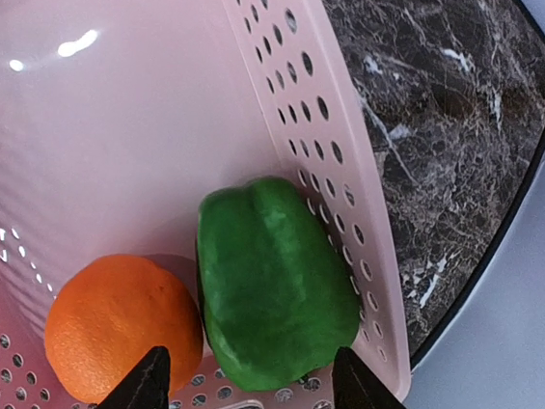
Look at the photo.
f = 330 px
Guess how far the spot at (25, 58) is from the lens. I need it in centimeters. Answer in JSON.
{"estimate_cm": 12.9}
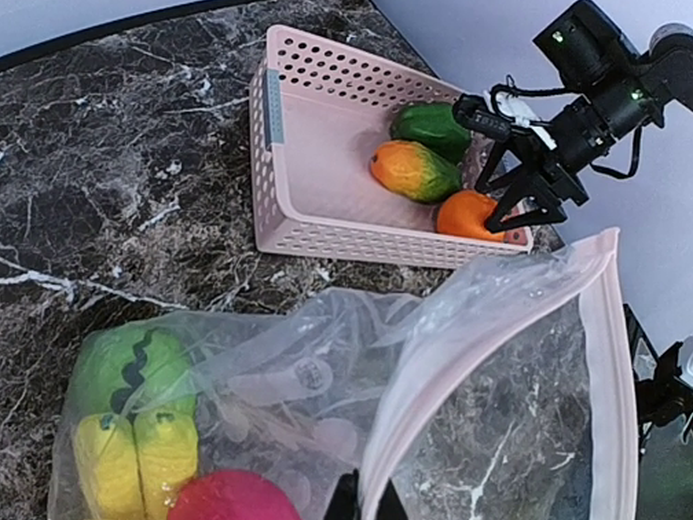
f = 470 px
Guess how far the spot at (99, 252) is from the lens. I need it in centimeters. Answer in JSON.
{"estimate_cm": 32.8}
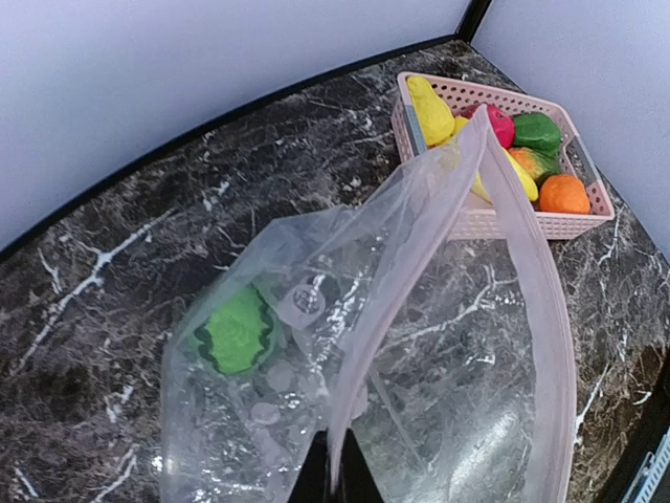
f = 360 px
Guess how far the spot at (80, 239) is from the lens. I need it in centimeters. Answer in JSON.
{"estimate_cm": 35.0}
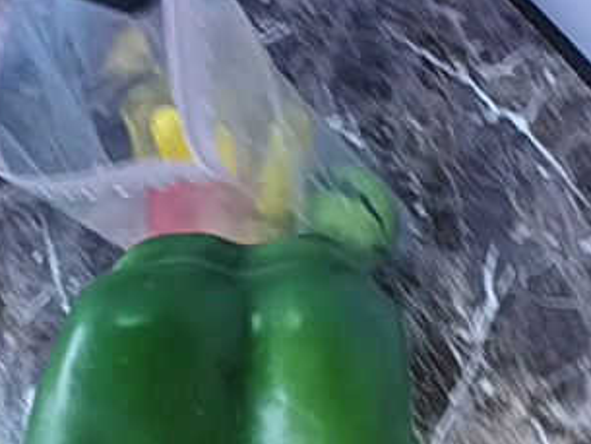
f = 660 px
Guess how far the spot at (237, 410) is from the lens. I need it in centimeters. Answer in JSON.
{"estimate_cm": 7.2}
